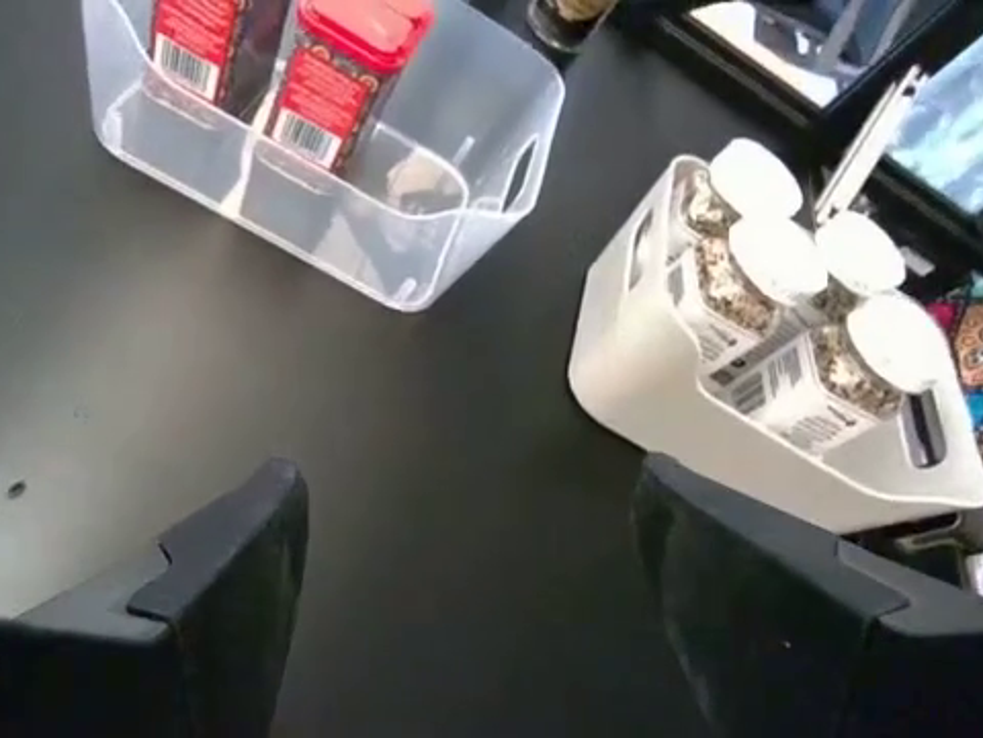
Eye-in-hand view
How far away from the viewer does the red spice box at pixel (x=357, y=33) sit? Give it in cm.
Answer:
Its depth is about 27.0cm.
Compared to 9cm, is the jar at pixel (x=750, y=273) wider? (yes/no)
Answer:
No.
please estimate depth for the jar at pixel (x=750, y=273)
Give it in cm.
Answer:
I'd say 27.4cm.
